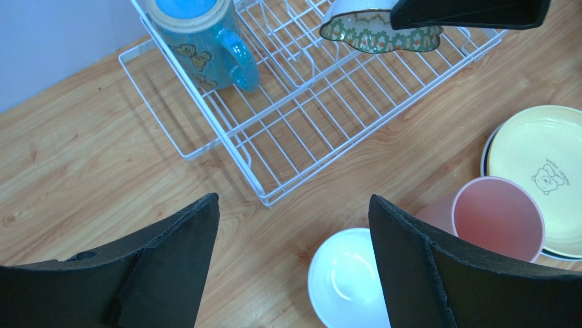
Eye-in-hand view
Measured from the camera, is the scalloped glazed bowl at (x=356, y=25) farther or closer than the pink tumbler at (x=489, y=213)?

closer

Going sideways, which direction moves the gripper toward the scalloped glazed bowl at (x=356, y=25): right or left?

right

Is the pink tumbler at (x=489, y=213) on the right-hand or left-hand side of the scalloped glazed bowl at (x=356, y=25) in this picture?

right

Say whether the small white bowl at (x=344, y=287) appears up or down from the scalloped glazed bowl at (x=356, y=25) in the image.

down

